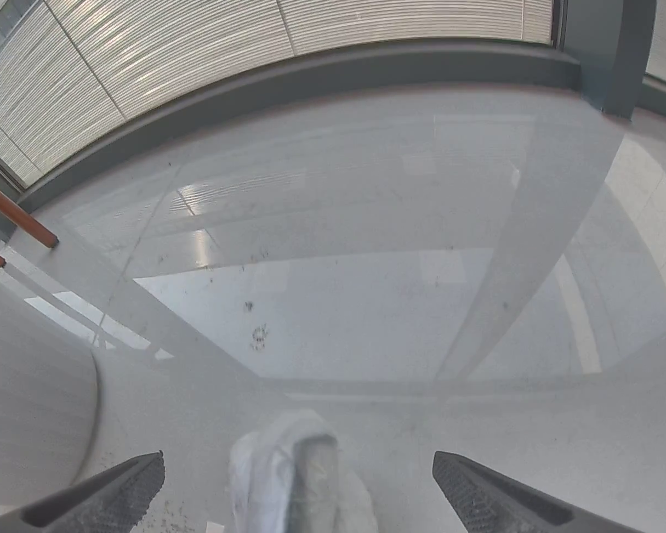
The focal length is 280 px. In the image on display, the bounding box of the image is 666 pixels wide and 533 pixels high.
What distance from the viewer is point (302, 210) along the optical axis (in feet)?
0.88

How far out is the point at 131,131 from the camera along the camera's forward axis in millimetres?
467

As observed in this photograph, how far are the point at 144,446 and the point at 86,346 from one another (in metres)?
0.15

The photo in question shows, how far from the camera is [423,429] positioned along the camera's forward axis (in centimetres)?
13.8

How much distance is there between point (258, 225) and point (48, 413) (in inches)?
9.61

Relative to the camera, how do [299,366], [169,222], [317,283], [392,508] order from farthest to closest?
[169,222], [317,283], [299,366], [392,508]

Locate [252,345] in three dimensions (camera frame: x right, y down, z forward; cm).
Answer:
(-5.7, 5.5, 18.9)

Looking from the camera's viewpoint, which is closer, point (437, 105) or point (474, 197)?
point (474, 197)

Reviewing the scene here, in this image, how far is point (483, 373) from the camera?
15.1cm

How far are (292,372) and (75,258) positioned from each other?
1.330ft

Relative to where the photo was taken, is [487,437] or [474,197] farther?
[474,197]

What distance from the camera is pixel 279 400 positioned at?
0.16 m

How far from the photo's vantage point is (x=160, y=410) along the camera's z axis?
0.550ft

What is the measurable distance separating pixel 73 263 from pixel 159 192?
6.77 inches

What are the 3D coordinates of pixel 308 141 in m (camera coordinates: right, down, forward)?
(-0.028, -0.157, 0.351)

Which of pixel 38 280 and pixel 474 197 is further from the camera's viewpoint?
pixel 38 280

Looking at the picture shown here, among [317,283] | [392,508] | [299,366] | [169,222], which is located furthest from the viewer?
[169,222]

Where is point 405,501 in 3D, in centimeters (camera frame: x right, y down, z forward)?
(4.2, 11.8, 11.5)

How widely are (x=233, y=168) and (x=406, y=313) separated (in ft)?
0.94

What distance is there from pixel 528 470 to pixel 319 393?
0.13 m

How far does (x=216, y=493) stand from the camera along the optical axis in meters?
0.13

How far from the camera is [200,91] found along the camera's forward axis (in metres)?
0.47

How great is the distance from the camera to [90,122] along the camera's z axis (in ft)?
1.66
